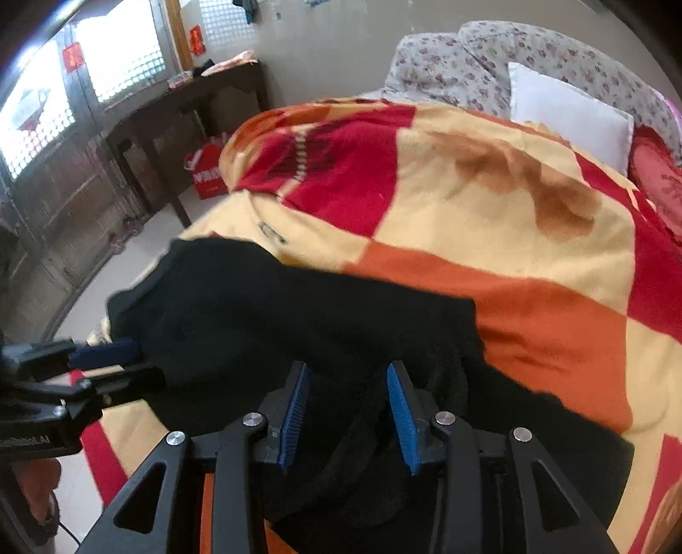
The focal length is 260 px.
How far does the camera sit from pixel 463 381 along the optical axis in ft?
0.363

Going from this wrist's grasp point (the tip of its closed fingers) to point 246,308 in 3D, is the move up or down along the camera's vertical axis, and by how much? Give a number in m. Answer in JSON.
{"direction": "up", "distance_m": 0.033}

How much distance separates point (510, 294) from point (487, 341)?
44 millimetres

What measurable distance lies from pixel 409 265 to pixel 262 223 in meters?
0.146

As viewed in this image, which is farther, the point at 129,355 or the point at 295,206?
the point at 295,206

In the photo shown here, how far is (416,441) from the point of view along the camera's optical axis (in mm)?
69

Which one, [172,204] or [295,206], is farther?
[172,204]

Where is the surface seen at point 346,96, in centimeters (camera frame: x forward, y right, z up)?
(105.9, 1.8, 106.5)

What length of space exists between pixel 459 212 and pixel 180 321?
0.805 ft

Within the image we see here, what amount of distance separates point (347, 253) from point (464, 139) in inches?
6.43

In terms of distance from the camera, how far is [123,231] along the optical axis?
58.11 inches

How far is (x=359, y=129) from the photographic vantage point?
255mm

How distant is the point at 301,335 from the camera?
145 millimetres

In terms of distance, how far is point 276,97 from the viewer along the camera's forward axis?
1239 mm

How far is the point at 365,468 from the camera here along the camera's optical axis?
104mm

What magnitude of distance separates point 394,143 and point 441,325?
7.87 inches

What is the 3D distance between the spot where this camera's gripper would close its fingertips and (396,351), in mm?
28

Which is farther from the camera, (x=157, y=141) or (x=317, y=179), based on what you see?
(x=157, y=141)

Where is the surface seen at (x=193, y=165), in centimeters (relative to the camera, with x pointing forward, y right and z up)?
(120.2, -87.4, 80.2)

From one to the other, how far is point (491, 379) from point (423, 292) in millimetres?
66

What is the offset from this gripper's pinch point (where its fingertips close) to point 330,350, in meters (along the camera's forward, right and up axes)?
(0.012, -0.008, 0.010)

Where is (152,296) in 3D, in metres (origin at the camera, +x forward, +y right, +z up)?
(0.187, -0.167, 0.005)

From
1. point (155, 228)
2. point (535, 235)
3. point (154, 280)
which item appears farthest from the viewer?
point (155, 228)

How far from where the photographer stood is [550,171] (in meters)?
0.158

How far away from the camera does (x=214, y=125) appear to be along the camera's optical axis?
1.596 m

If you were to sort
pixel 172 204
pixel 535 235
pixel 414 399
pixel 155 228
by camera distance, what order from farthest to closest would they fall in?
pixel 155 228, pixel 172 204, pixel 535 235, pixel 414 399

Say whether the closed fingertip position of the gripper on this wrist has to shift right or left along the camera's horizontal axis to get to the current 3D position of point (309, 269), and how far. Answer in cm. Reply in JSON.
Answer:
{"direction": "left", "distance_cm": 2.4}
